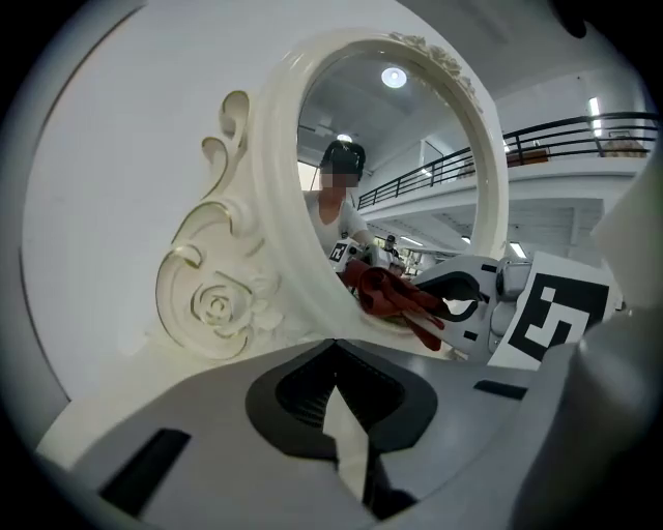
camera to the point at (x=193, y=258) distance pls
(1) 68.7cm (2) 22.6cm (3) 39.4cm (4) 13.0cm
4
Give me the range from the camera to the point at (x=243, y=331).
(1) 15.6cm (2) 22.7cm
1
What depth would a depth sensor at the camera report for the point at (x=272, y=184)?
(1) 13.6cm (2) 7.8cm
1
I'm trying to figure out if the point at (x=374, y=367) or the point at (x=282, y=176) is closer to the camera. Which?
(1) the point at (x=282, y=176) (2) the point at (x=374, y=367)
2
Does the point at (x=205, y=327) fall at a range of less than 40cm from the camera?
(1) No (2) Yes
2
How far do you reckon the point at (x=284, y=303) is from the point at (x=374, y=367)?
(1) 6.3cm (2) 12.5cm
2
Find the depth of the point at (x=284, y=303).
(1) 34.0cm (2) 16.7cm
2
